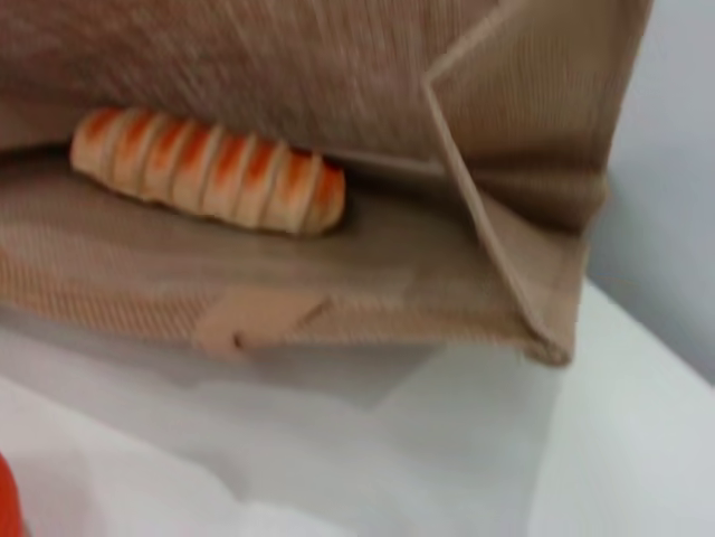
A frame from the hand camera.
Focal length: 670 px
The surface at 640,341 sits 33.6 cm from the camera.
